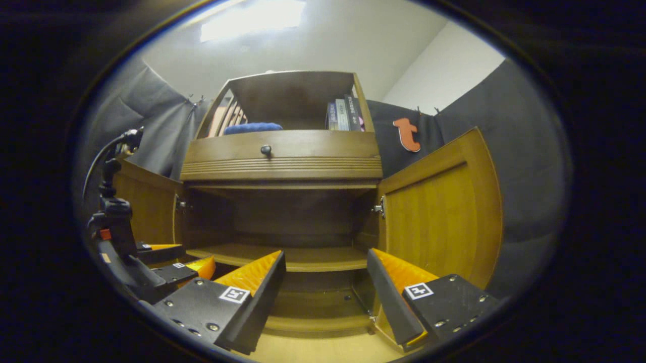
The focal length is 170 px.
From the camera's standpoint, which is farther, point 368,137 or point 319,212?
point 319,212

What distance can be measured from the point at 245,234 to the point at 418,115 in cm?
151.3

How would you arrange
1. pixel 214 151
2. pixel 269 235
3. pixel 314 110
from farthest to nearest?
pixel 314 110 > pixel 269 235 > pixel 214 151

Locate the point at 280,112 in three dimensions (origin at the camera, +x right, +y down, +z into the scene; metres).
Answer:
(-0.241, -0.467, 0.810)

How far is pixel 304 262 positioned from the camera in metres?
0.41

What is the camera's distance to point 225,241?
1.908ft

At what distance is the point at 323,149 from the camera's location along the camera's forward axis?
0.39 m

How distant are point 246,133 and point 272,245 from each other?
0.55 m

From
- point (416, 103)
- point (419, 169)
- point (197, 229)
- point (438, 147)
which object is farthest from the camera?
point (416, 103)

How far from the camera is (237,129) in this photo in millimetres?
410

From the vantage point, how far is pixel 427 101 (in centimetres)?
125.5

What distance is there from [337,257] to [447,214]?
39.5 centimetres

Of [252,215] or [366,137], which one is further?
[252,215]

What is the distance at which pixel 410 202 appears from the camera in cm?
26.1

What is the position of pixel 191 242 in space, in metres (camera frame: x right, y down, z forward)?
(-0.420, 0.206, 0.355)

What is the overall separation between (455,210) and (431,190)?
0.06 m

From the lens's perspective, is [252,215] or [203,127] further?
[252,215]

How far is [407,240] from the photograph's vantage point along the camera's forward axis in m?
0.26

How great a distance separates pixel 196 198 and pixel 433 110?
1760 millimetres

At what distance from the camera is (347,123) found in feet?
1.84

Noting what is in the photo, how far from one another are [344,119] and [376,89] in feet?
7.52

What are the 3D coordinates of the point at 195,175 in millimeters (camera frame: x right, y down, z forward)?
(-336, -30, 328)

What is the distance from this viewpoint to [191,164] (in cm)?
33.5
